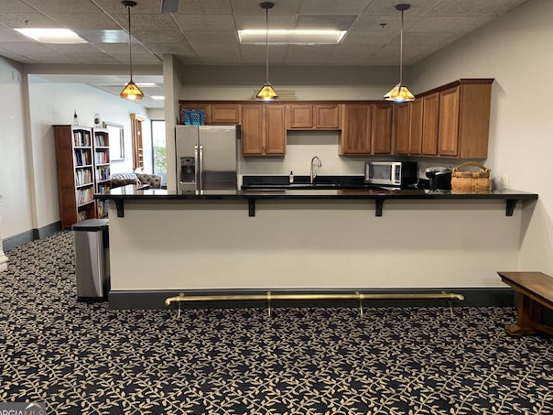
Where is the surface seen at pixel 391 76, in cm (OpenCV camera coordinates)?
(184, -210, 673)

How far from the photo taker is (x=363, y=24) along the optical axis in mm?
4443

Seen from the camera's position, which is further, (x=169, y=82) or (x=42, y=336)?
(x=169, y=82)

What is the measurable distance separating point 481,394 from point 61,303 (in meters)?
3.50

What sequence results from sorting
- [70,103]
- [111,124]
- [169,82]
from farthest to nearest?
[111,124]
[70,103]
[169,82]

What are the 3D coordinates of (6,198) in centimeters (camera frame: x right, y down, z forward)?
(-388, -13, 600)

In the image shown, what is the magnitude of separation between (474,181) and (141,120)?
9.85m

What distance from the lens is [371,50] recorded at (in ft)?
18.5

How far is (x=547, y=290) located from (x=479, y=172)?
125 centimetres

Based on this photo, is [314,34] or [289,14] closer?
[289,14]

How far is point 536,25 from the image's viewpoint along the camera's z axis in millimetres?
3615

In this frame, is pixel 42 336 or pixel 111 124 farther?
pixel 111 124

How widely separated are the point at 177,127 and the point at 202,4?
2360mm

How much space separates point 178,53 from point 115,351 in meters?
4.23

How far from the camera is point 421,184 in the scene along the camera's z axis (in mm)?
6149

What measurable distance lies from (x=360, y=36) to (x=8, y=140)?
16.7 ft

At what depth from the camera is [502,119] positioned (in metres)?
4.12

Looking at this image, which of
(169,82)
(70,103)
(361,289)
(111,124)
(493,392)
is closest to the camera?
(493,392)

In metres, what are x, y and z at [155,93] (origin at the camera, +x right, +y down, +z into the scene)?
(-2.75, -2.57, 9.48)

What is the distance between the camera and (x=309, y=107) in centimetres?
656

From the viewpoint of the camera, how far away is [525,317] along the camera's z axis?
322cm

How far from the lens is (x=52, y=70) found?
6.45m

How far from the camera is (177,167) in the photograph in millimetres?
6038
